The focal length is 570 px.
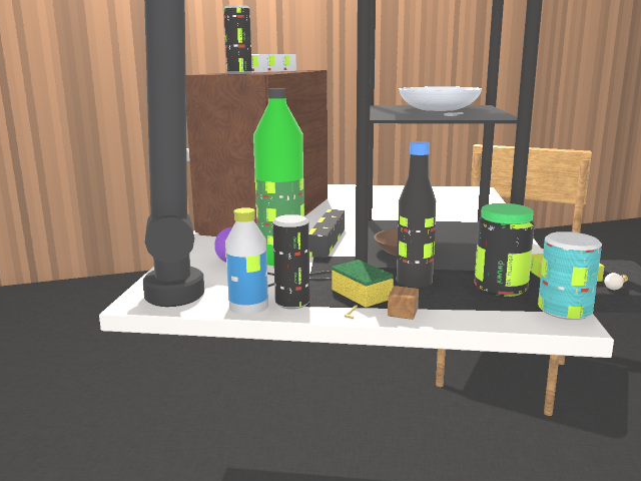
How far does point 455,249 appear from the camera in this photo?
3.590 ft

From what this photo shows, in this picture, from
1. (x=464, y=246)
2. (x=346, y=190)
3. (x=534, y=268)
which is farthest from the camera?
(x=346, y=190)

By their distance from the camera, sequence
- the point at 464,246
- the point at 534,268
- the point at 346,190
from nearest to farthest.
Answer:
1. the point at 534,268
2. the point at 464,246
3. the point at 346,190

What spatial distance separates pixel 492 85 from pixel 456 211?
0.33m

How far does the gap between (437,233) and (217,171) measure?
0.47m

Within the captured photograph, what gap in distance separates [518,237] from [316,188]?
65.5 cm

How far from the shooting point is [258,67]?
1269 mm

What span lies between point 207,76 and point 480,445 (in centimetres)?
141.2

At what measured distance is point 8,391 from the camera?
212.8 centimetres

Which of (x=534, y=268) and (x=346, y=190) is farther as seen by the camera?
(x=346, y=190)

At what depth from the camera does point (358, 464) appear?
1746mm

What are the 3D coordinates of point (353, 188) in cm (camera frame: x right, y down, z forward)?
(9.3, -14.9, 162.7)

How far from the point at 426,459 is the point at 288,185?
3.785ft

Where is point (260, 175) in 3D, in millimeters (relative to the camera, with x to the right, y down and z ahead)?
(-105, -114, 990)

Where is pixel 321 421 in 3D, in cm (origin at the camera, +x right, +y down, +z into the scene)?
(0.1, 61.1, 194.8)

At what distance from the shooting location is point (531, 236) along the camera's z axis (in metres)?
0.87

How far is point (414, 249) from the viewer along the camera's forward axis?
90.9cm

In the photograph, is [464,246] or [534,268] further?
[464,246]

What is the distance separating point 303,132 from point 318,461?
103.2 centimetres

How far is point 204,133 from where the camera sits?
113.8cm

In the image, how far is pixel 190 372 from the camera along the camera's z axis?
88.59 inches

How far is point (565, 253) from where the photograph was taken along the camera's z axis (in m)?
0.79
